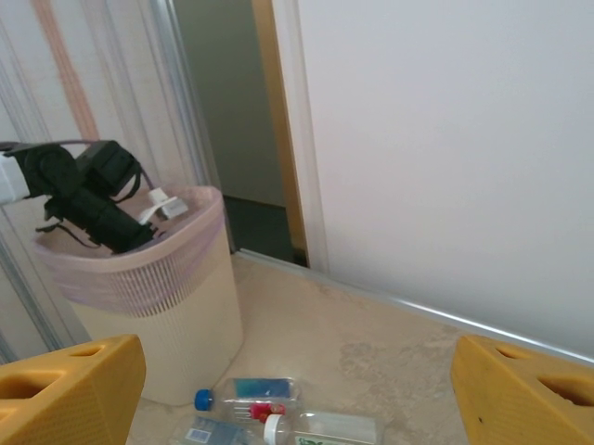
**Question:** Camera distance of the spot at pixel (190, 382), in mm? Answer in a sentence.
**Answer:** The spot at pixel (190, 382) has a depth from the camera of 562 mm.

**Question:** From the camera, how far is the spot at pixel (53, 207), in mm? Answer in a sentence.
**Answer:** Relative to the camera, the spot at pixel (53, 207) sits at a depth of 470 mm.

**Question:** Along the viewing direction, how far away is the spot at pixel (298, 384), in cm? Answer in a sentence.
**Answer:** Measured from the camera, the spot at pixel (298, 384) is 60.6 cm away.

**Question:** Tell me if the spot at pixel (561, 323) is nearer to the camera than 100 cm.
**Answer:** yep

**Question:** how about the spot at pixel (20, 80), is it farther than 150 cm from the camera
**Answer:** nope

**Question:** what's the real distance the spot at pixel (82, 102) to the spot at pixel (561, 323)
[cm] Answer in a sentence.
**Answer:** The 3D distance between the spot at pixel (82, 102) and the spot at pixel (561, 323) comes to 99.9 cm.

